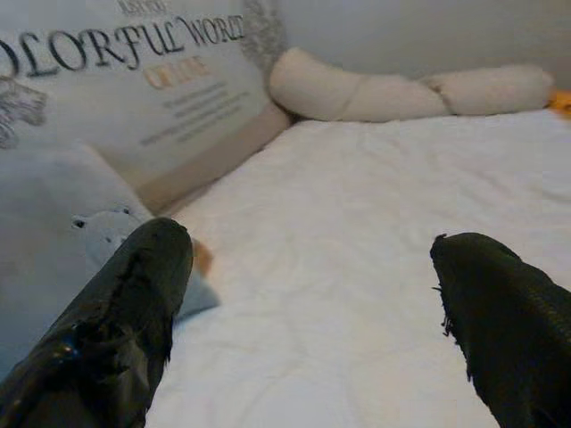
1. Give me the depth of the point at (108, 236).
approx. 13.7 inches
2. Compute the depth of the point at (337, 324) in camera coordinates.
approx. 14.3 inches
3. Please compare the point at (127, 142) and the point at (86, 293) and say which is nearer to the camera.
the point at (86, 293)
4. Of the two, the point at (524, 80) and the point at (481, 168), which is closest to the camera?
the point at (481, 168)
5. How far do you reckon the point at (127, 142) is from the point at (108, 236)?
approx. 10.4 inches
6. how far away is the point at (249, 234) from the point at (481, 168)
approx. 17.1 inches
